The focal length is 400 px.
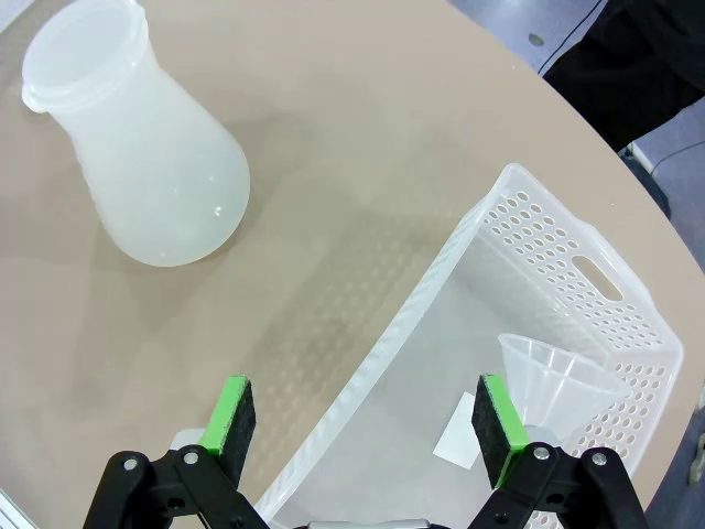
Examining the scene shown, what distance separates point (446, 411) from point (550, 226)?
147 mm

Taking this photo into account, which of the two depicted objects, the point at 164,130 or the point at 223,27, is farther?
the point at 223,27

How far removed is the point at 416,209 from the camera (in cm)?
28.5

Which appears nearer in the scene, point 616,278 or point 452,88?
point 616,278

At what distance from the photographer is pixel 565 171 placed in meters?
0.318

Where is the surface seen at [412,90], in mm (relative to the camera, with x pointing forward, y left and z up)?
(299, -46, 145)

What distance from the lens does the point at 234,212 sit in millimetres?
239

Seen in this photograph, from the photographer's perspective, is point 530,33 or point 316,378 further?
point 530,33

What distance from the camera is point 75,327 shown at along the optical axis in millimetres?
231

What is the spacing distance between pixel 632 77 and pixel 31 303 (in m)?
0.964

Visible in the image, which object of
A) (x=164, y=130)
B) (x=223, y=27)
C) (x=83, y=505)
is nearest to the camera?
(x=164, y=130)

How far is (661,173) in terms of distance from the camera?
150.8cm

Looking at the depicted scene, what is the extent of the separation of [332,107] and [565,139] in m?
0.218

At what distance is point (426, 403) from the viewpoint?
268mm

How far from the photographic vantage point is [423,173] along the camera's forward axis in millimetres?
290

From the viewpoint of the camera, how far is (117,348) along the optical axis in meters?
0.235

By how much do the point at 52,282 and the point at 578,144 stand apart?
1.511 ft

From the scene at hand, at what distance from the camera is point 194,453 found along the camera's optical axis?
0.089 meters

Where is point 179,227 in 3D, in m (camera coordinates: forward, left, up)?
(0.206, 0.097, 0.024)

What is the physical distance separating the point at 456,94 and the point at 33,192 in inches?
13.89

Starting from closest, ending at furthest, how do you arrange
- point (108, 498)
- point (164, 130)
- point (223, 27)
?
point (108, 498), point (164, 130), point (223, 27)

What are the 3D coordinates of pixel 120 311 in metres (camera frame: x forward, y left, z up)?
(0.239, 0.159, -0.028)

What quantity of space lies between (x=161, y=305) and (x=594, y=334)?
1.115 ft
